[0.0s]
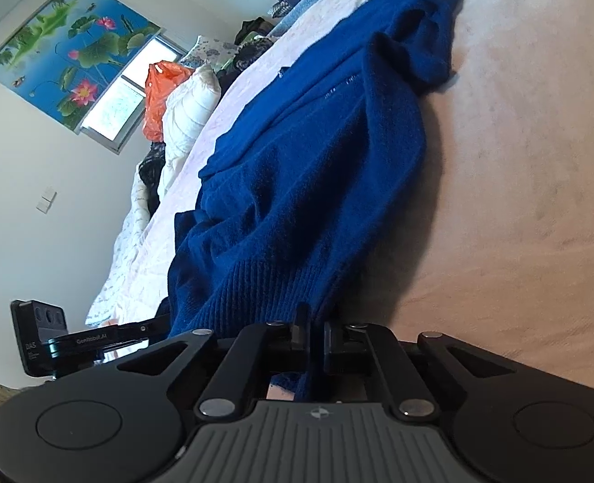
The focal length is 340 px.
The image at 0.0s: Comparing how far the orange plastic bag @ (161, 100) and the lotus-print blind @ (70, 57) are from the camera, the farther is the lotus-print blind.
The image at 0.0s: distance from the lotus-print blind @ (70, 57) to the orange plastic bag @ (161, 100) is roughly 1.72 m
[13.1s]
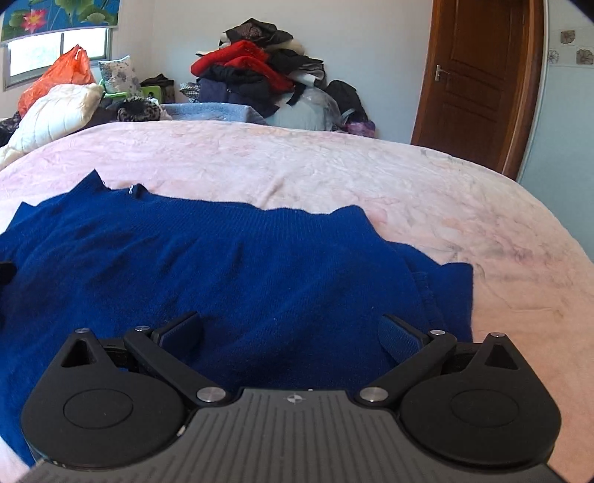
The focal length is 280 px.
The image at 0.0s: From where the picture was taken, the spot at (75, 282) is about 2.00 m away.
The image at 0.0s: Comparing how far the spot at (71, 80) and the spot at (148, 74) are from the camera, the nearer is the spot at (148, 74).
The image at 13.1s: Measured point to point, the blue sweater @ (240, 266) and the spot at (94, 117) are 0.86 m apart.
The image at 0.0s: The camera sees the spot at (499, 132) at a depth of 0.13 m.
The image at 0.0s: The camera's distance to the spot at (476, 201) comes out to 0.13 m.
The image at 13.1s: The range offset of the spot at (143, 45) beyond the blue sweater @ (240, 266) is 1.78 m.
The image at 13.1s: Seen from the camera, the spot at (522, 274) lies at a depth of 0.22 m.
